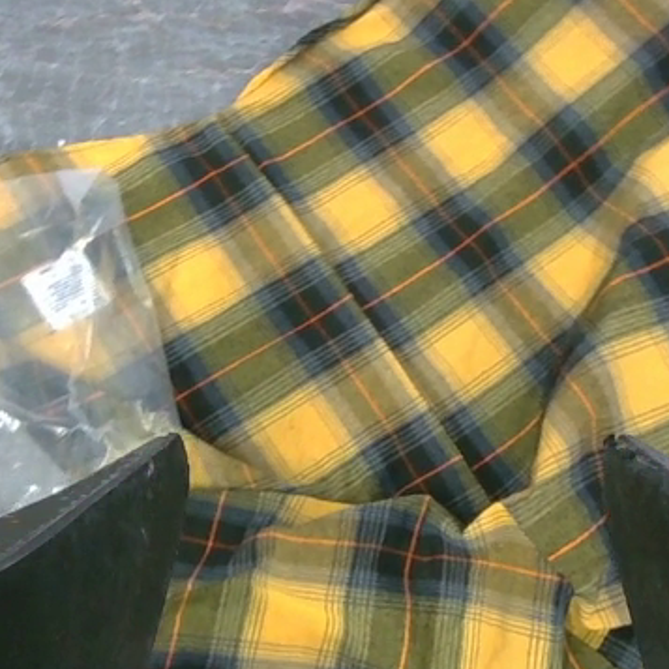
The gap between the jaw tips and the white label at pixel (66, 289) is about 405 mm.
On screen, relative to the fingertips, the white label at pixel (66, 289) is higher.
